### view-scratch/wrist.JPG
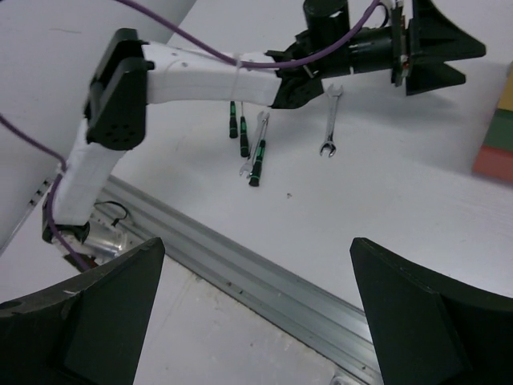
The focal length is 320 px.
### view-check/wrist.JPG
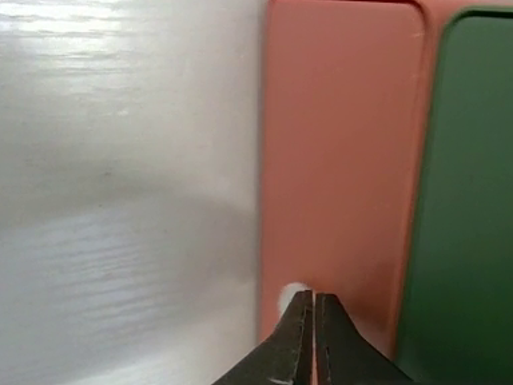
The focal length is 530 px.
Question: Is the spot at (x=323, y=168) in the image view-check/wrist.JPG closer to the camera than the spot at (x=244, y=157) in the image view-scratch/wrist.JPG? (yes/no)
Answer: yes

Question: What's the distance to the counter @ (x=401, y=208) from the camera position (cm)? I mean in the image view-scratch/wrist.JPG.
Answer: 47.3 cm

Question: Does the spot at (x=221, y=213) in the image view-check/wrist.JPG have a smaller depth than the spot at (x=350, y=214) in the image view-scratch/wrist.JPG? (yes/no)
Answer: yes

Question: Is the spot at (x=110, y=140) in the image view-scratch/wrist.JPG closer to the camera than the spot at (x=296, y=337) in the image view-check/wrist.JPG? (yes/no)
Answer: no

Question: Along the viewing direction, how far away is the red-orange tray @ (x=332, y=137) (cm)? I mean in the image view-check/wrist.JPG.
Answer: 14.0 cm

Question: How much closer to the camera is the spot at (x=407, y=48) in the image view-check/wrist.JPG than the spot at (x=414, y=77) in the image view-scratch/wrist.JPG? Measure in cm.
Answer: 33.7 cm

